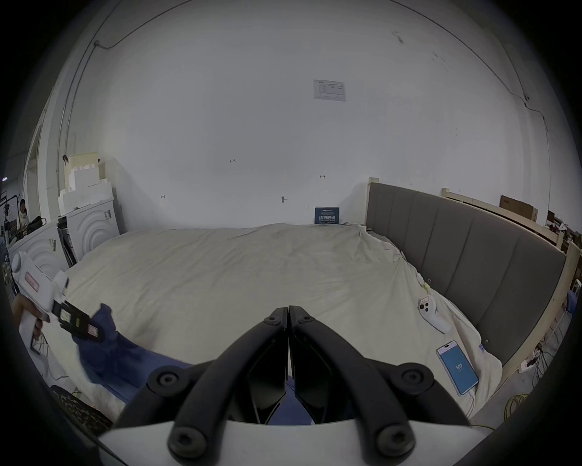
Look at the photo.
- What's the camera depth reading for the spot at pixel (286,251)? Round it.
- 31in.
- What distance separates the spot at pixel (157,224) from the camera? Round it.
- 47in.
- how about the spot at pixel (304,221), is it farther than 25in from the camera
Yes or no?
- Yes.
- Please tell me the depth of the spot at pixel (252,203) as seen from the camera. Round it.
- 46in.
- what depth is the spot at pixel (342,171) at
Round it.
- 44in.
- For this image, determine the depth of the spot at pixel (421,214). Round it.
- 21in.
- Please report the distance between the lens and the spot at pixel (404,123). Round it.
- 38in.
